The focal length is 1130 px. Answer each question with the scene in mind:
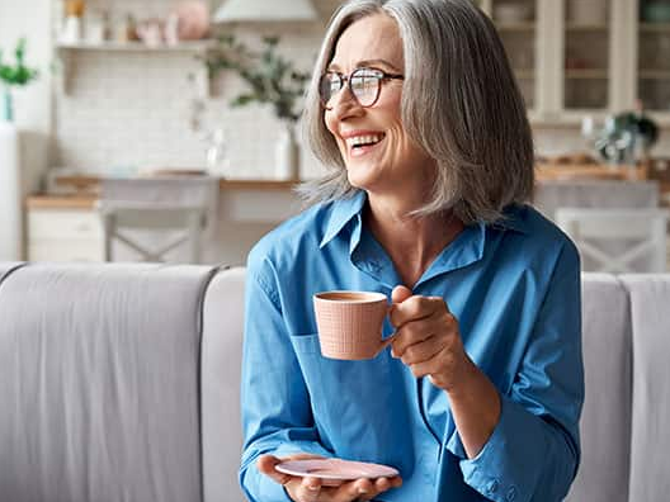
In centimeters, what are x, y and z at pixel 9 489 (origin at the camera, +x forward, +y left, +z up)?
(182, 53, -39)

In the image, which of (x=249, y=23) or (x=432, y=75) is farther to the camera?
(x=249, y=23)

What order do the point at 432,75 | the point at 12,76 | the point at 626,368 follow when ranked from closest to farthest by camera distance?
the point at 432,75 → the point at 626,368 → the point at 12,76

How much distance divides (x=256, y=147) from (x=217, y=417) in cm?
529

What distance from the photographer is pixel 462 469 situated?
1.21 metres

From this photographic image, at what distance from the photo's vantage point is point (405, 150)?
126cm

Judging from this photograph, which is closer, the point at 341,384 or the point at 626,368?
the point at 341,384

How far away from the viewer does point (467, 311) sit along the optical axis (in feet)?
4.27

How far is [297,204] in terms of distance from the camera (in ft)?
13.9

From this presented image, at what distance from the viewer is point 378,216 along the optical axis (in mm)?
1363

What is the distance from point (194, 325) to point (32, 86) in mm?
5435

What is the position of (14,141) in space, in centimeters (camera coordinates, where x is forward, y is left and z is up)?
(633, 180, 62)

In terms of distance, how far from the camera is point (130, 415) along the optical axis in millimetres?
1774

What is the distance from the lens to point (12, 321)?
184 centimetres

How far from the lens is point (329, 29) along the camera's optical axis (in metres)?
1.33

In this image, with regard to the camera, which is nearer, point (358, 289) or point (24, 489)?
point (358, 289)

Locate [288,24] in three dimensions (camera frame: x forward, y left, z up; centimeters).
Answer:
(691, 28, 139)

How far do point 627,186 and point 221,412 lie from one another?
3.06m

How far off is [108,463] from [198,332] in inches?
9.9

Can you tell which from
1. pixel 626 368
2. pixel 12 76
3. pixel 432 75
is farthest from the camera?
pixel 12 76

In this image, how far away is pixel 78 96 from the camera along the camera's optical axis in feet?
22.9

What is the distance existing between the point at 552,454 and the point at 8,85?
5868 millimetres

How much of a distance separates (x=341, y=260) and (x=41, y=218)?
5246mm
